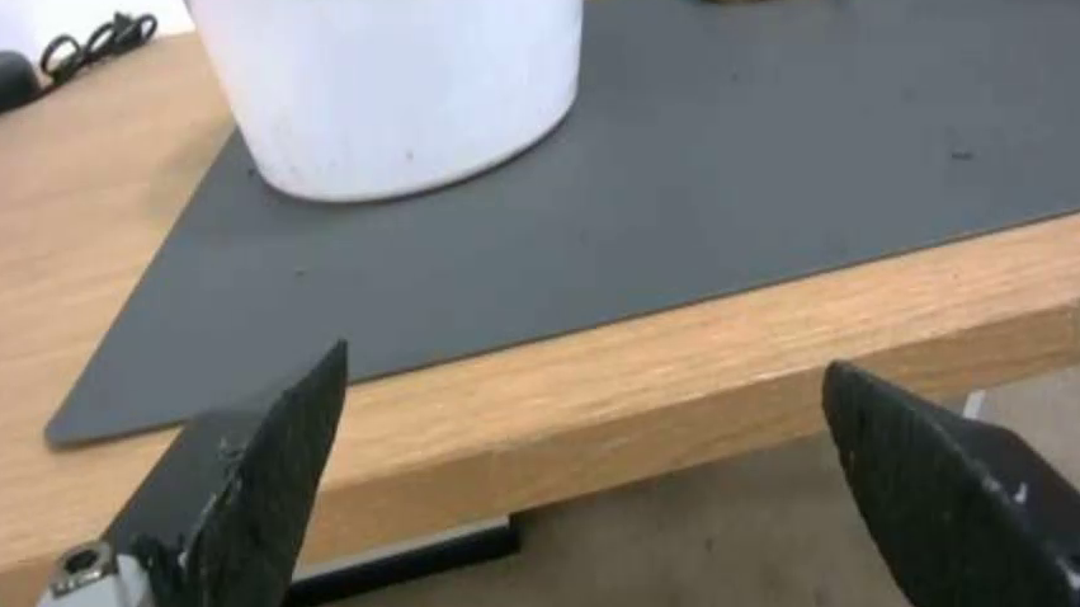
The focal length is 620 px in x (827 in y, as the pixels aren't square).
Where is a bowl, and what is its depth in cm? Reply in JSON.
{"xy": [390, 62], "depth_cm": 25.7}
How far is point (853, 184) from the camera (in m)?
0.26
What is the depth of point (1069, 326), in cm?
20.1
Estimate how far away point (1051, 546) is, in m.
0.07
